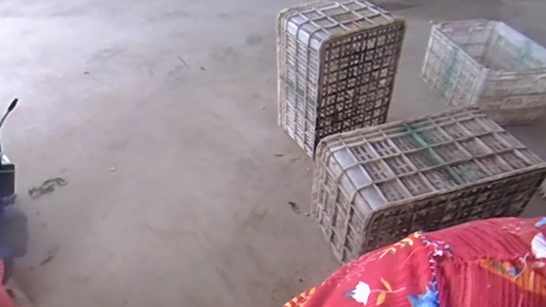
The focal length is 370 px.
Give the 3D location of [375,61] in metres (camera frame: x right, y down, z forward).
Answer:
(0.349, -0.311, 1.266)

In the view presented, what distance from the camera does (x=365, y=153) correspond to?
3.191 ft

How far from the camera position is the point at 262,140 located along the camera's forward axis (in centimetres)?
150.5

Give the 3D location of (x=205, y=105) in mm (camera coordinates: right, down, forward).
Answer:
(-340, -241, 1837)

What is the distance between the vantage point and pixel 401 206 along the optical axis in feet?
2.757

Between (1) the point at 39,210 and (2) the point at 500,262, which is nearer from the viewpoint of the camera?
(2) the point at 500,262

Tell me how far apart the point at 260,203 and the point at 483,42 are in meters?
1.452

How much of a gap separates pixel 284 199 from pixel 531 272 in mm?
1183

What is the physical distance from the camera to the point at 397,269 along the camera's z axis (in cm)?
16.7

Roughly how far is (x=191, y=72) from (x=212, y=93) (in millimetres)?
368

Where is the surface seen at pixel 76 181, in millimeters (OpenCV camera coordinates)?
(-730, 104, 1356)

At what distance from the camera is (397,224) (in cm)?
88.0

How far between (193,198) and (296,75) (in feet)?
1.864

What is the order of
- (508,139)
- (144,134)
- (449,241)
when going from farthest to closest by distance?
(144,134) > (508,139) > (449,241)

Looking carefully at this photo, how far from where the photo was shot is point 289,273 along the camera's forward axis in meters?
1.076

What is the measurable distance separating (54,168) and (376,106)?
1262 mm

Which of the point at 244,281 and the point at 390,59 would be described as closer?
the point at 244,281

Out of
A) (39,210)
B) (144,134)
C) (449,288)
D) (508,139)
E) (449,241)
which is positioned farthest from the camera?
(144,134)

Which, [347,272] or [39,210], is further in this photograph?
[39,210]

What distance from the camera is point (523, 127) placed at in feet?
5.451

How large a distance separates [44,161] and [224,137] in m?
0.699

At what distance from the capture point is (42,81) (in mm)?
2041

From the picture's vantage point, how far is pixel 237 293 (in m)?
1.052
